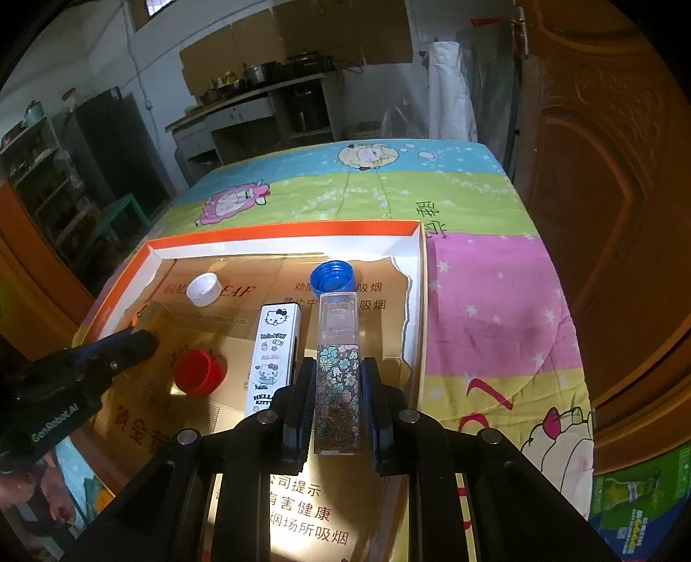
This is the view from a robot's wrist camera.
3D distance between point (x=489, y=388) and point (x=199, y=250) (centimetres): 27.5
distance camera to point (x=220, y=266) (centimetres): 23.5
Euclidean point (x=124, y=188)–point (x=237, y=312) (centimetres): 267.0
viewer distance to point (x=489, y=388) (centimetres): 12.7
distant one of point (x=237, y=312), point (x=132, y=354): point (x=237, y=312)
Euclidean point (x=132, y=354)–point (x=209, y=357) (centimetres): 5.4
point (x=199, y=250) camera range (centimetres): 24.4
